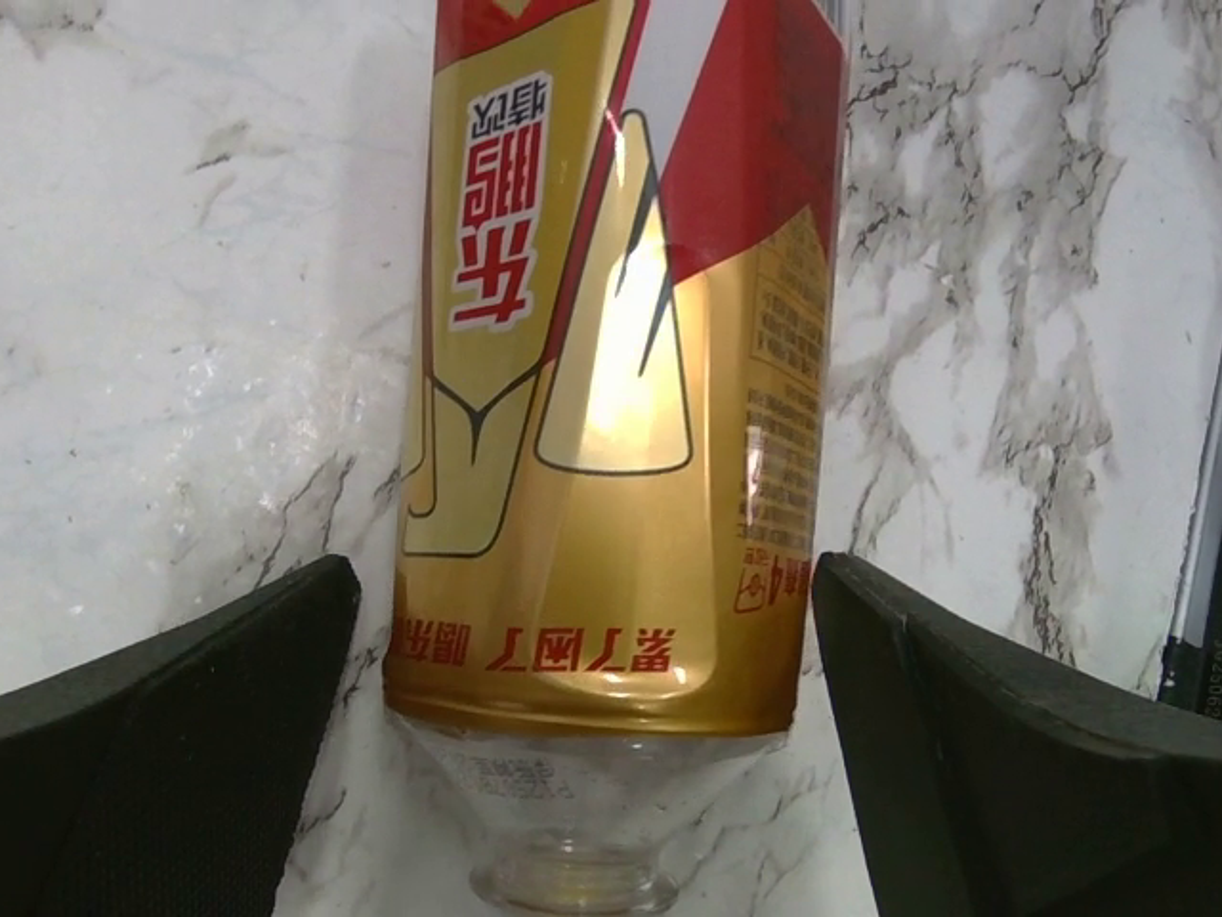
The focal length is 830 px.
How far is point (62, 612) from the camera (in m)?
0.141
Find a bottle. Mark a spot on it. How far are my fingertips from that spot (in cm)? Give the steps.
Where the fingertips would meet: pixel (581, 572), depth ≈ 14.9 cm
Bottle: pixel (640, 115), depth ≈ 12.0 cm
Ahead = object depth − fingertip depth = 12.0 − 14.9 = -2.9 cm
Right of the fingertips ≈ 1.0 cm
Down from the fingertips ≈ -7.0 cm
Total distance = √(ahead² + right² + down²) = √((-2.9)² + 1.0² + (-7.0)²) = 7.6 cm
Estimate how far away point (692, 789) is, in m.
0.124
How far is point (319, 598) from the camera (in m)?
0.131
